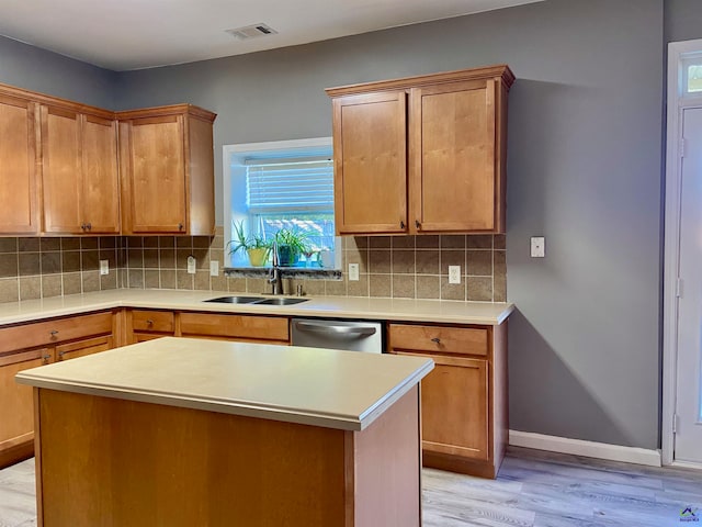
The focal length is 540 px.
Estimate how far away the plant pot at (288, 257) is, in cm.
400.8
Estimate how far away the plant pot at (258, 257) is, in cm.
405.9
